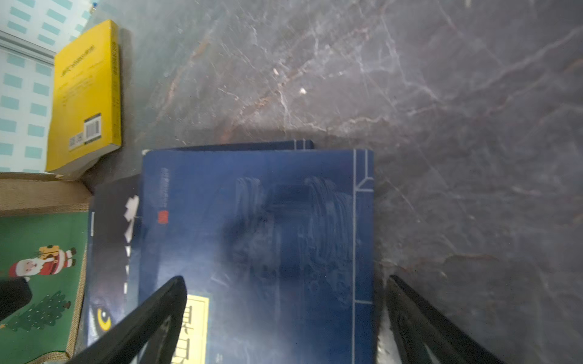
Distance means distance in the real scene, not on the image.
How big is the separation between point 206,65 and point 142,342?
0.659 ft

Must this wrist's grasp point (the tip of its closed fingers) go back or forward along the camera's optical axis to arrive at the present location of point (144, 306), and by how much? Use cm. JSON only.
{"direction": "back", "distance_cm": 1.8}

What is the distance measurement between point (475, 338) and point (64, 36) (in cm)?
94.2

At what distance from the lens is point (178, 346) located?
0.368ft

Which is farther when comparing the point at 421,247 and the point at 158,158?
the point at 158,158

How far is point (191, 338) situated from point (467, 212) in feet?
0.481

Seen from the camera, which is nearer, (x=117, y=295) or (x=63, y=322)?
(x=117, y=295)

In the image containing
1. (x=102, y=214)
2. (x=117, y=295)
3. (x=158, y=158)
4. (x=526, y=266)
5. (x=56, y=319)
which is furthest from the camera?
(x=56, y=319)

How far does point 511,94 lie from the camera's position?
0.266 feet

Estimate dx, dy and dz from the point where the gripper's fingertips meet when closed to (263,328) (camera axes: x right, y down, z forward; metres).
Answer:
(-0.012, 0.019, 0.005)

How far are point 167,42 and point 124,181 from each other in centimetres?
17.0

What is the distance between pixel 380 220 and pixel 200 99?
7.33 inches

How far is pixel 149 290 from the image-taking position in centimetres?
12.4

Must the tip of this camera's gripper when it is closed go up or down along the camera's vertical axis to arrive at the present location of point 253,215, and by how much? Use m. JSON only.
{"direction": "up", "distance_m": 0.032}

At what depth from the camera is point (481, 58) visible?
0.286ft

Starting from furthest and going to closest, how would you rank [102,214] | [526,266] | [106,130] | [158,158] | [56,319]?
[56,319] > [106,130] > [102,214] > [158,158] > [526,266]

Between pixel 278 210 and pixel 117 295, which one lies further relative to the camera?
pixel 117 295

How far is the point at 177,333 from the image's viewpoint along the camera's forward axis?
93 millimetres

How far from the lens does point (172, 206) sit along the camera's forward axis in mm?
122

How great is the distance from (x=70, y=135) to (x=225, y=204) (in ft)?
1.214

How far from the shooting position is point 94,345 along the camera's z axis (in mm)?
63

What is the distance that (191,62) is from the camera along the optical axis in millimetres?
214

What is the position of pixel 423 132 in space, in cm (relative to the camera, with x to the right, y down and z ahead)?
(6.5, -1.9, 9.6)

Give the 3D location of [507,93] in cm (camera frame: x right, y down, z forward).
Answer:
(8.9, -3.1, 8.2)

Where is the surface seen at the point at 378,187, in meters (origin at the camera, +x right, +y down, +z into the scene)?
(0.047, 0.005, 0.105)

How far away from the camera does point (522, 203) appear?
0.253ft

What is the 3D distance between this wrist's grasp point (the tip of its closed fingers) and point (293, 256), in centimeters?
1.5
